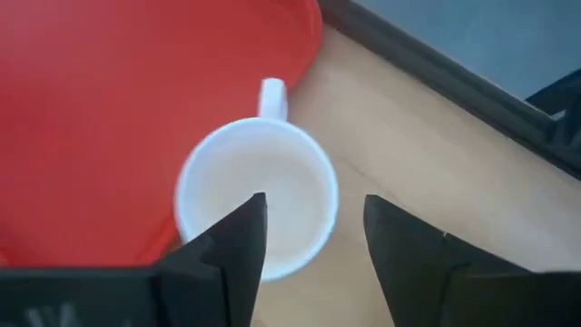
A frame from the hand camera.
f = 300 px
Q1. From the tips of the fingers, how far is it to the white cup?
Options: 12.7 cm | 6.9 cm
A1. 6.9 cm

